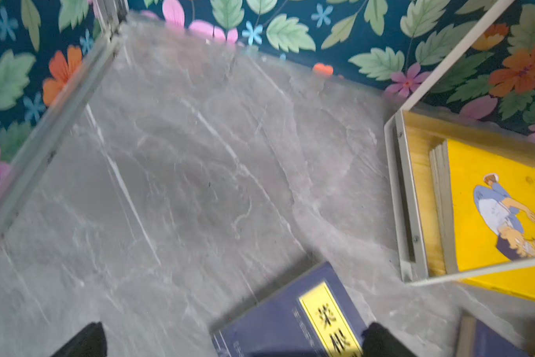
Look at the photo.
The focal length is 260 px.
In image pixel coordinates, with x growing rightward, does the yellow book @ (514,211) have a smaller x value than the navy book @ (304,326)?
No
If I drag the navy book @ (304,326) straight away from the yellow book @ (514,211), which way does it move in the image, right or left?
Left
